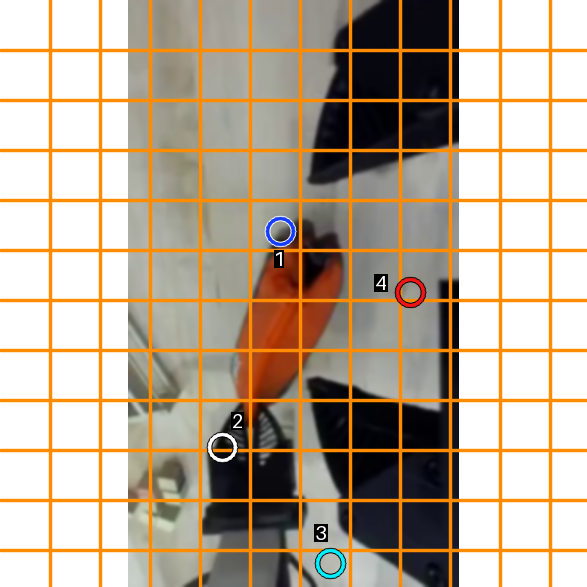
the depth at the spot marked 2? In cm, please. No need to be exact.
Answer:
Approx. 46 cm
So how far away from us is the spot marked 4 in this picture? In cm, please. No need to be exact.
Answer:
Approx. 47 cm
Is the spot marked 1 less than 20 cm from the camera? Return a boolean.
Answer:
False
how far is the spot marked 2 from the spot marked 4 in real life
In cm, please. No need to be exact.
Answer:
Approx. 26 cm
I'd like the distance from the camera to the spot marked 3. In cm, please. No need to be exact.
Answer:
Approx. 76 cm
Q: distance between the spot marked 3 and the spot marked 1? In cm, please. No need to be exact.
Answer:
Approx. 61 cm
